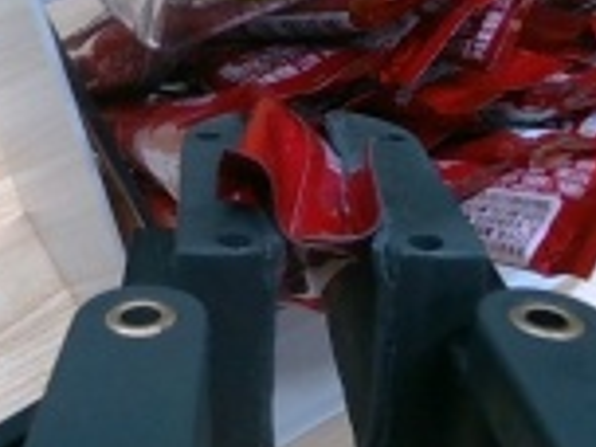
Q: Assess if the spot at [507, 421] is at a larger distance from the camera than the spot at [390, 84]. True or false?
A: false
Q: I need to know: is the spot at [150, 9] nearer the camera than the spot at [484, 370] is? True or false?
A: false
Q: Work out how far the spot at [131, 178] is from the camera's viewpoint.
A: 6.4 inches
